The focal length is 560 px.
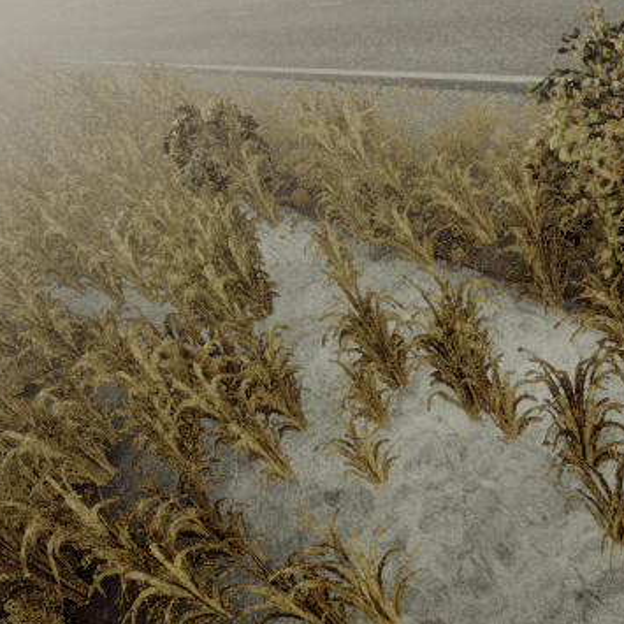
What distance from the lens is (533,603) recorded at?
14.8 feet

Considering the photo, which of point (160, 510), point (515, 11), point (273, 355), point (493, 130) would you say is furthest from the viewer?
point (515, 11)

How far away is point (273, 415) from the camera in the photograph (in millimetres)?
7254

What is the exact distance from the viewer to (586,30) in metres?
9.48

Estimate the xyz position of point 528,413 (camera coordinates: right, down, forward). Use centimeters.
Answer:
(205, 96, 512)

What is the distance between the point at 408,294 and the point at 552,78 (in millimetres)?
3378

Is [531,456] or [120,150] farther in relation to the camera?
[120,150]

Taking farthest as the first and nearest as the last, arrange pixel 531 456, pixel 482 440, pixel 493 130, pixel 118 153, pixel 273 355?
pixel 118 153 > pixel 493 130 > pixel 273 355 > pixel 482 440 > pixel 531 456

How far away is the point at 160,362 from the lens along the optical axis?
5.90 metres

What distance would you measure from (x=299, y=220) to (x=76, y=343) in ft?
13.5

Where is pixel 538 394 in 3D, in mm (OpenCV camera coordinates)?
(2427, 877, 5784)

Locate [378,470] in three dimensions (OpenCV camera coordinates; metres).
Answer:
(0.69, 1.58, 5.62)

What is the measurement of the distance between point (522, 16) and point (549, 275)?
304 inches

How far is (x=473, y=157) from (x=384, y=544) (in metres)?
5.57

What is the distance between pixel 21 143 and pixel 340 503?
750 inches

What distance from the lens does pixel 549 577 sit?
4.58 meters

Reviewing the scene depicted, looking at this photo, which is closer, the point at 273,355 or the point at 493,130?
the point at 273,355

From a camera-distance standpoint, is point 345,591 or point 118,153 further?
point 118,153

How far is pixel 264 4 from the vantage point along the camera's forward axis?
21.7 m

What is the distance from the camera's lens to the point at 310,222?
1004 cm

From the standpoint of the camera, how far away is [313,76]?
560 inches

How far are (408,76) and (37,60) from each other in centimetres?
2310

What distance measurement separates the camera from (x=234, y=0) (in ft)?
81.3
